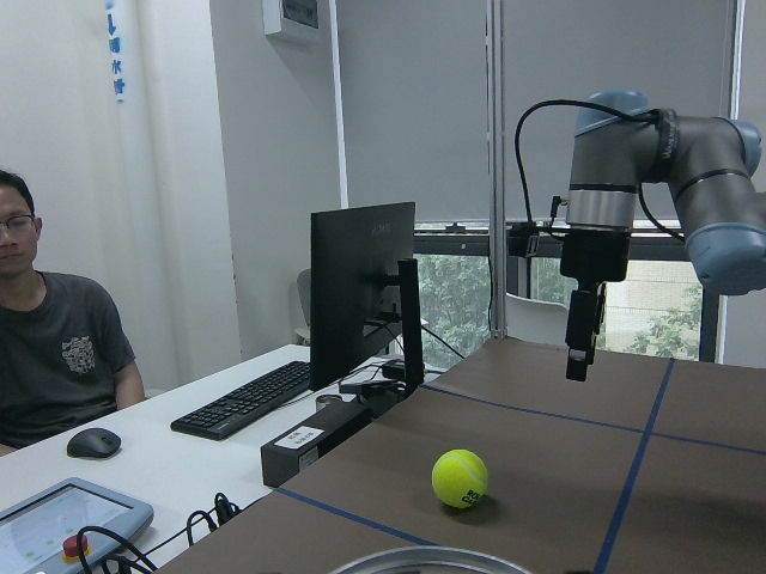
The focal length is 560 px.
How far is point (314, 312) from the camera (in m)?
0.957
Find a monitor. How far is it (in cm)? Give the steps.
Pixel: (360, 288)
Edge pixels: (362, 207), (362, 362)
Apparent span = 362 - 207 = 155 px
Actual span ≈ 32.0 cm
Distance from the camera = focal length × actual span / apparent span = 560 × 32.0 / 155 = 115.6 cm
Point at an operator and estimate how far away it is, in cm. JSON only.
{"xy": [48, 347], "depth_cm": 142.0}
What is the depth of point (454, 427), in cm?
89.8
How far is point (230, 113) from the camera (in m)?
2.270
